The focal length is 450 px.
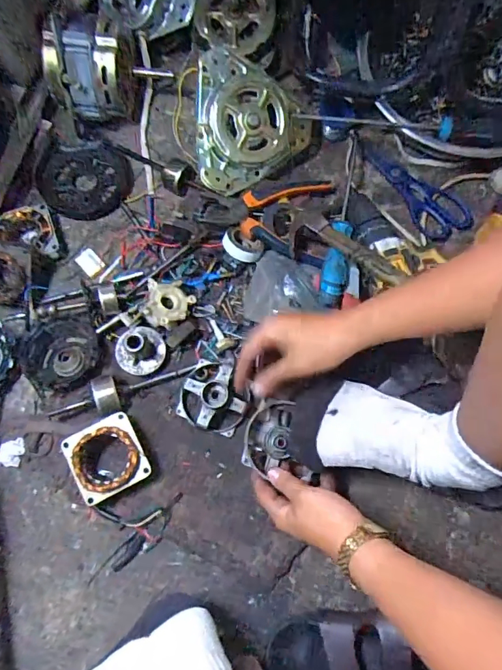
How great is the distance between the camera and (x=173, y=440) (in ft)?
1.722

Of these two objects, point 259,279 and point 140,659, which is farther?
point 259,279

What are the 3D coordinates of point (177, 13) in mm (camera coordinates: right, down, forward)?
(-103, -446, 631)

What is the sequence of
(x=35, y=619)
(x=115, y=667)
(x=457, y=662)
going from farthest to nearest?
1. (x=35, y=619)
2. (x=115, y=667)
3. (x=457, y=662)

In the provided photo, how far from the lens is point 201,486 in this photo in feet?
1.672

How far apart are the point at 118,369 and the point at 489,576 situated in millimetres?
471

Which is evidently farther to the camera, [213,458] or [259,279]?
[259,279]

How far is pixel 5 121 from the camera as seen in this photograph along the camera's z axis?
605 mm

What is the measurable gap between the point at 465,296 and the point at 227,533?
0.349 meters

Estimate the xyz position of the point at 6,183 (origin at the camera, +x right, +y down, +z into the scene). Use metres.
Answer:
(-0.325, -0.201, 0.606)

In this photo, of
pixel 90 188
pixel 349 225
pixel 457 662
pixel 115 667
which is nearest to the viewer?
pixel 457 662

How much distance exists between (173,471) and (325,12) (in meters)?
0.702

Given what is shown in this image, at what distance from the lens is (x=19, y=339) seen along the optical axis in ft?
1.809

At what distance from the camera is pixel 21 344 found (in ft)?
1.808

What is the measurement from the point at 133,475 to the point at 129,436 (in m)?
0.040

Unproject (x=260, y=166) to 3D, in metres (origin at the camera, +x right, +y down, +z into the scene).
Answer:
(0.012, -0.221, 0.595)

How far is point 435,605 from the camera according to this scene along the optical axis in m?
0.291

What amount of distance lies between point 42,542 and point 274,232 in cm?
45.5

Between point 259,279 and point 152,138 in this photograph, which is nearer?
point 259,279

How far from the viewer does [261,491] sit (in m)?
0.450

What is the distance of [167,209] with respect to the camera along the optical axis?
2.070 feet

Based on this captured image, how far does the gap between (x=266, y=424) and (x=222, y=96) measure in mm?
394

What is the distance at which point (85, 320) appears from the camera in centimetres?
56.5
